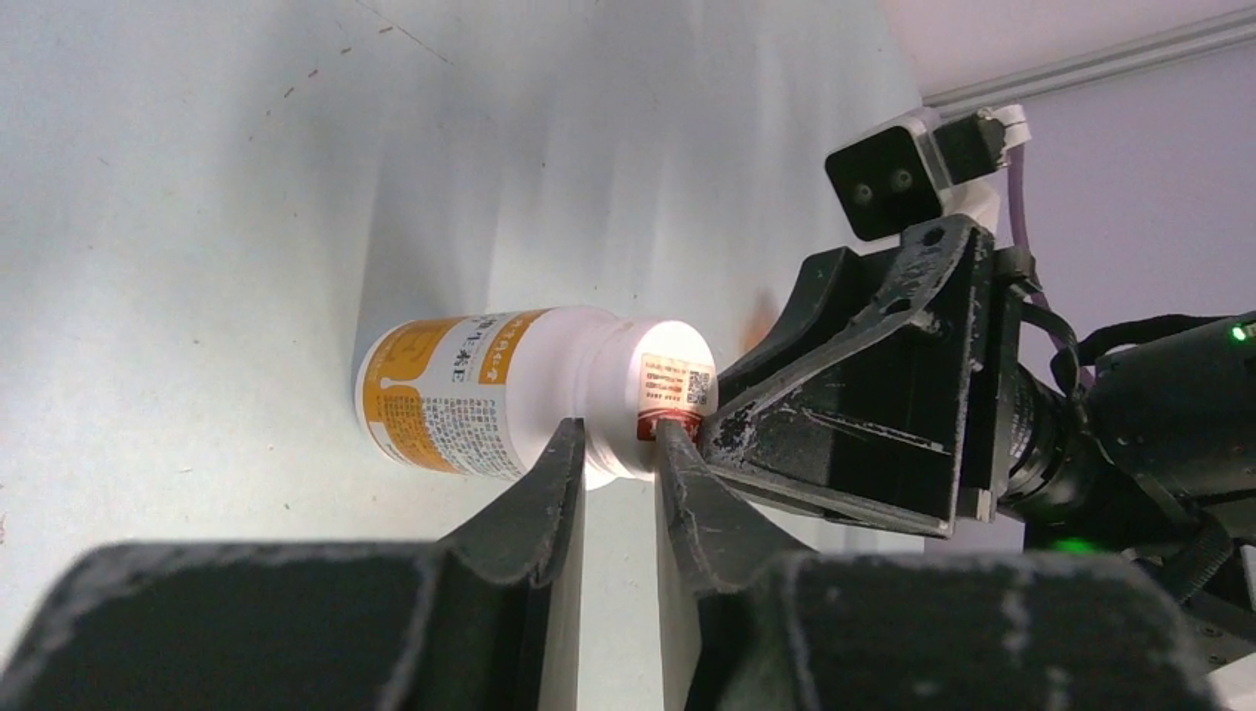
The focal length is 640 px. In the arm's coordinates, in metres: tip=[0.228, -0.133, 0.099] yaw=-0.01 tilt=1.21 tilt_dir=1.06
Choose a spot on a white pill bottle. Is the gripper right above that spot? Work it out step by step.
White pill bottle: pixel (473, 381)
Where the gripper would land: (625, 437)
Offset right in the image ≈ -0.014 m
Offset up in the image ≈ 0.014 m
Image right, in the arm's axes = (cos(yaw), sin(yaw)) = (cos(-0.01), sin(-0.01)) = (1.000, -0.010)
Image up, in the arm's axes = (-sin(yaw), cos(yaw)) = (0.010, 1.000)
Move = offset right × image right + offset up × image up = -0.014 × (1.000, -0.010) + 0.014 × (0.010, 1.000) = (-0.014, 0.014) m
Target = tip + move = (0.228, -0.133) + (-0.014, 0.014) = (0.214, -0.119) m
Distance to move = √((-0.014)² + 0.014²) = 0.01980 m
Lined up (within 0.02 m)? 0.01980 < 0.02, so yes
